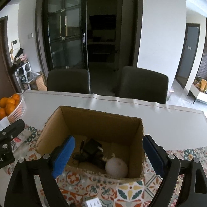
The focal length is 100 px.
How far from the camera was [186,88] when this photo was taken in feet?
6.517

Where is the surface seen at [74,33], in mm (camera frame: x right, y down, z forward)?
(-440, -1028, 1123)

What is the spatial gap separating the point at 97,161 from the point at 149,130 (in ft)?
0.831

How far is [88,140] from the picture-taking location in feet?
1.090

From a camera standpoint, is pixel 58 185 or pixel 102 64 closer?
pixel 58 185

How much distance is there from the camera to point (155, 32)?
0.840 meters

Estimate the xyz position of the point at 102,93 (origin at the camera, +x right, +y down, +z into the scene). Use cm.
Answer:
(-2.2, -18.2, 179.0)

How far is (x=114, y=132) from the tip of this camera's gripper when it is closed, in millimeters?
163

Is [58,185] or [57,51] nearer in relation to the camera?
[58,185]

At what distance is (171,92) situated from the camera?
1549 millimetres

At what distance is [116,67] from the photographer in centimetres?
152.0

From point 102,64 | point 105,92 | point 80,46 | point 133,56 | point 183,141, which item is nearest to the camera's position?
point 183,141

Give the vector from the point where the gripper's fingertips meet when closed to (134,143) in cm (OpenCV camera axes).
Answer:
(8.1, 7.1, 12.7)

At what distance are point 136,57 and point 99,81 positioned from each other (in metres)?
1.166

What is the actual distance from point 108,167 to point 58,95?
510 mm

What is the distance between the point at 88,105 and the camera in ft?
1.659

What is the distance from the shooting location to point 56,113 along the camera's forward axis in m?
0.254

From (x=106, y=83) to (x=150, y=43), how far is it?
4.225 ft

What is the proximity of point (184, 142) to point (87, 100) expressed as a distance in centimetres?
54.7

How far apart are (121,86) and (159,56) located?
0.842m

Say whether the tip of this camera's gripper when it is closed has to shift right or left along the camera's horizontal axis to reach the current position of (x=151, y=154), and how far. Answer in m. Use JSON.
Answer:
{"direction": "right", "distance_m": 0.040}

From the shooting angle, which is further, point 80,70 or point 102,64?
point 102,64

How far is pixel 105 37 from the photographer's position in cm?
253.8

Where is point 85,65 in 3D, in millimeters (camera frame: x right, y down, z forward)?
(-274, -592, 1435)

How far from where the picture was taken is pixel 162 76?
1.950ft

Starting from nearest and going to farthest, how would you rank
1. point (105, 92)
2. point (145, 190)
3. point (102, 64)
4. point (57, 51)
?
point (145, 190) < point (57, 51) < point (105, 92) < point (102, 64)

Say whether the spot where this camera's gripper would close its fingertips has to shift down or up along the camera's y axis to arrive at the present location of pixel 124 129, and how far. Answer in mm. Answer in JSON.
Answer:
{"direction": "down", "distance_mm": 26}
